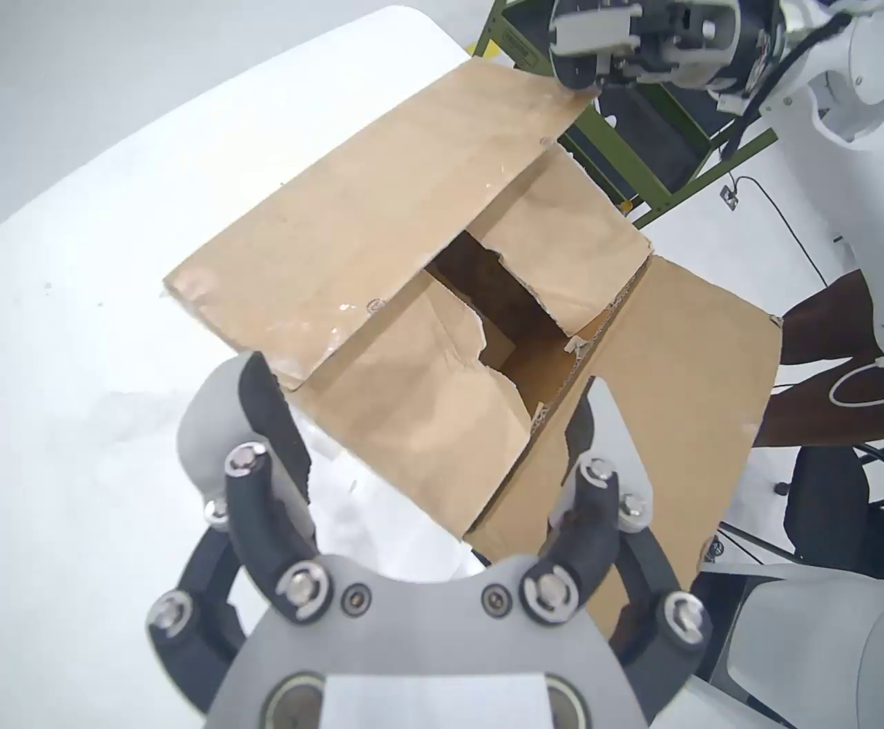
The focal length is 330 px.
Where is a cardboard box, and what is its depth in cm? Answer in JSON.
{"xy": [437, 289], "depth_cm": 22.4}
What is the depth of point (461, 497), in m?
0.207
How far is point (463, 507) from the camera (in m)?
0.207
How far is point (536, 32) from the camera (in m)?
0.797
